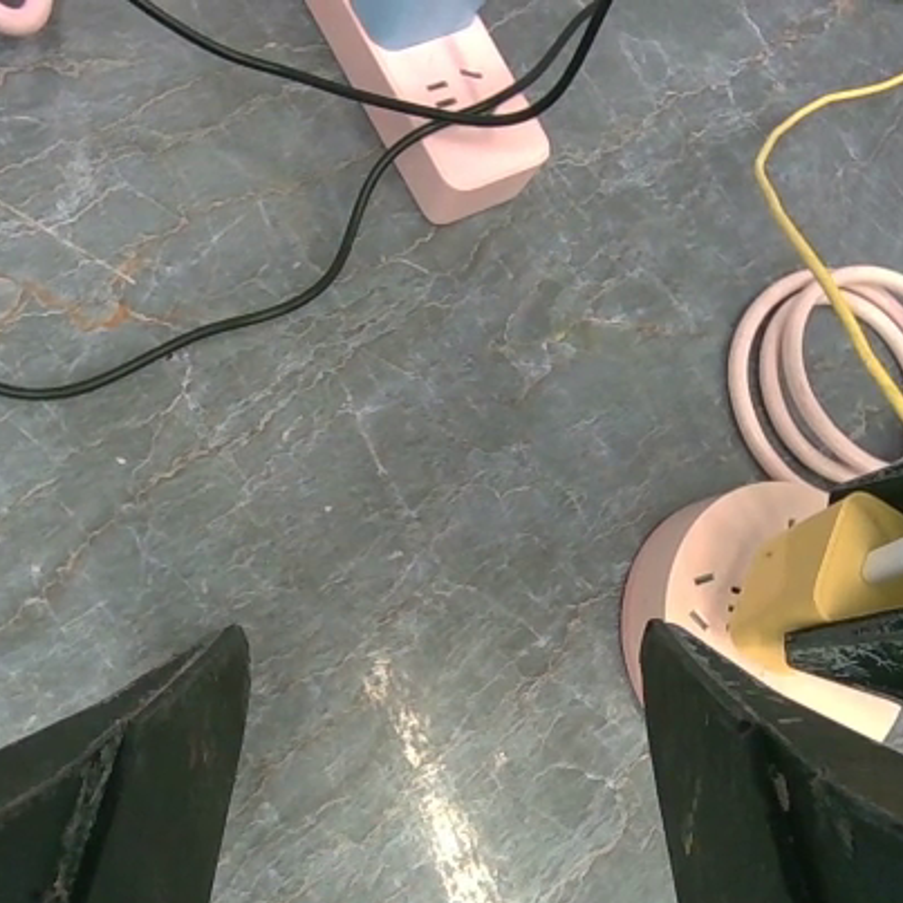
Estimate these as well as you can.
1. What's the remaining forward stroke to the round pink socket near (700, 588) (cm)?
9 centimeters.
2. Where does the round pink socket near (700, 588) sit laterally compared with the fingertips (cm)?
Right 8 centimeters.
